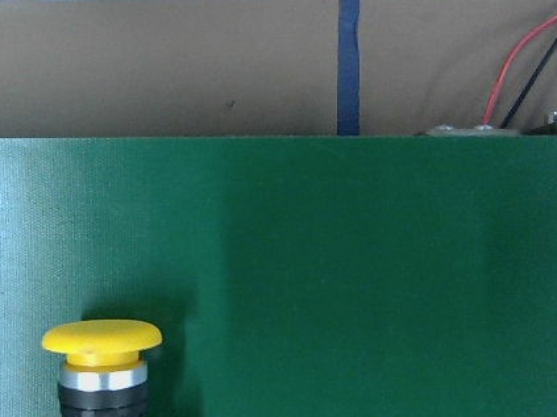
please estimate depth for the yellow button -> 20.1 cm
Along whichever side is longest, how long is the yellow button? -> 3.8 cm
